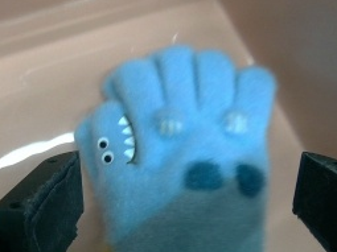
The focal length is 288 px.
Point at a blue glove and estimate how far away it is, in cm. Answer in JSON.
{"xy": [184, 170], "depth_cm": 11.1}
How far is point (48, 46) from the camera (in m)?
0.153
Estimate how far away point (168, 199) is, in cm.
10.4
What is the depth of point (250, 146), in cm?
12.3
